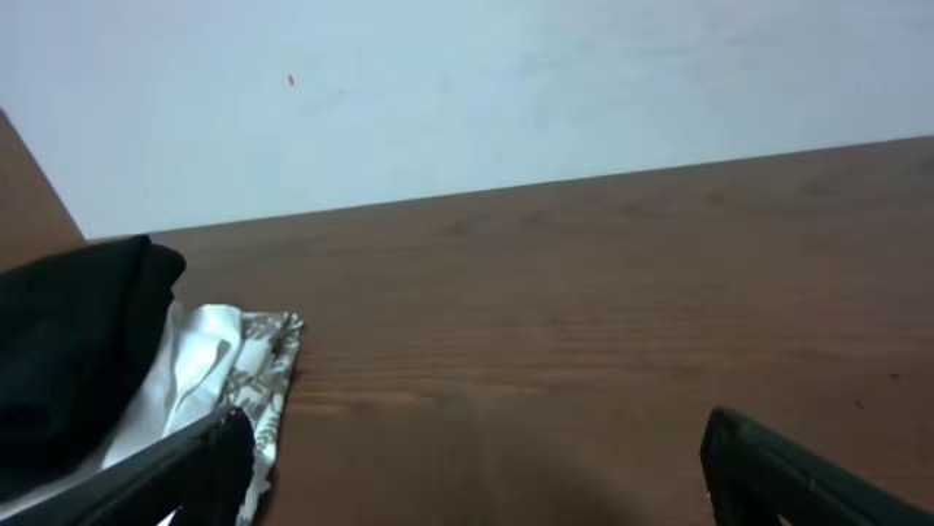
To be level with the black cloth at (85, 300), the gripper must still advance 15 cm.
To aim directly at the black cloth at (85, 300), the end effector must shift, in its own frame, down.
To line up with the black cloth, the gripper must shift left.
